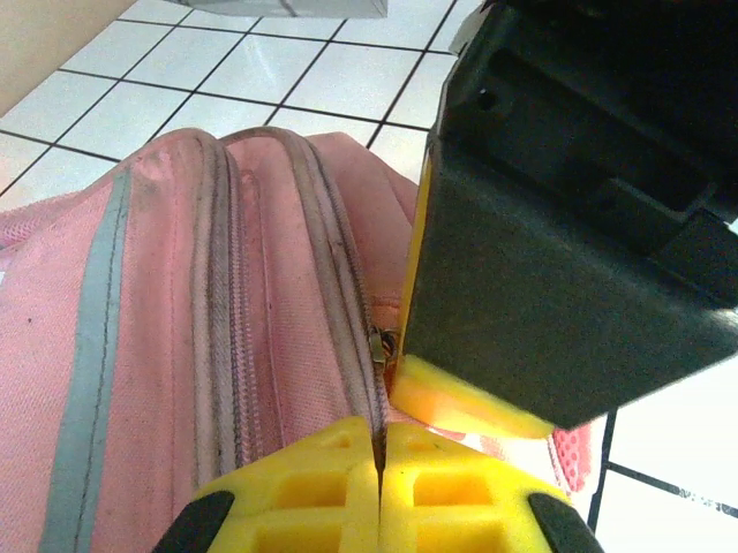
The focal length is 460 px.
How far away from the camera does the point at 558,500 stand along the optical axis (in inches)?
2.47

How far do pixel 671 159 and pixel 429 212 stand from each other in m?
0.035

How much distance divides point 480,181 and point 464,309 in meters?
0.022

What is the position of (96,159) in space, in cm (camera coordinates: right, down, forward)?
(-24.3, -10.7, 40.6)

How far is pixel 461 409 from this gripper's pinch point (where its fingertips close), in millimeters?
20

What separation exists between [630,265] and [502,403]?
0.035 metres

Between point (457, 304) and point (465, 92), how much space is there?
3.3 cm

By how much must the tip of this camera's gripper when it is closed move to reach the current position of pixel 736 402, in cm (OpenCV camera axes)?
(17.8, 2.6, 12.6)

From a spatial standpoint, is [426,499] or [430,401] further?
[430,401]

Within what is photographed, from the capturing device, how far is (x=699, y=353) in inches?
2.82

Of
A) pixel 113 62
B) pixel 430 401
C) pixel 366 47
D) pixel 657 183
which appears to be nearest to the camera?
pixel 657 183

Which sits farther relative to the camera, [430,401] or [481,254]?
[430,401]

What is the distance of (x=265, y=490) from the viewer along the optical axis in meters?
0.064

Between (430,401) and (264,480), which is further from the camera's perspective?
(430,401)

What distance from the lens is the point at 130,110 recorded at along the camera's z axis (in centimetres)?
43.9

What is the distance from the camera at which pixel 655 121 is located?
0.062m

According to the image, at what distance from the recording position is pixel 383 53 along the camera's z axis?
0.422 metres

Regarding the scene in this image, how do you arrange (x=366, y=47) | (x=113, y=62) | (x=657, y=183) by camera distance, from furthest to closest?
(x=113, y=62) → (x=366, y=47) → (x=657, y=183)

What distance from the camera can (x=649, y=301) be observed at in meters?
0.068

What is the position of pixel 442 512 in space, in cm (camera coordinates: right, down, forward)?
(1.0, 3.1, 6.0)

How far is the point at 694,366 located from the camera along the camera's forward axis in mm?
73

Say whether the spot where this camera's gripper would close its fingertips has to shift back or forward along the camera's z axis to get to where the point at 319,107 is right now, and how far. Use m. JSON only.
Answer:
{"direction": "forward", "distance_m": 0.300}

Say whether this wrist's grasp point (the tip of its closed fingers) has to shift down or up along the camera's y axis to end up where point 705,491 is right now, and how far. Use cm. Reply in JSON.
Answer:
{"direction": "down", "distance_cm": 6.1}

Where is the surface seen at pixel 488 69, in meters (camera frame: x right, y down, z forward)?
(0.017, -0.029, 0.062)

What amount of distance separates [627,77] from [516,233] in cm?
2.5

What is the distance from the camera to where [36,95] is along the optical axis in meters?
0.483
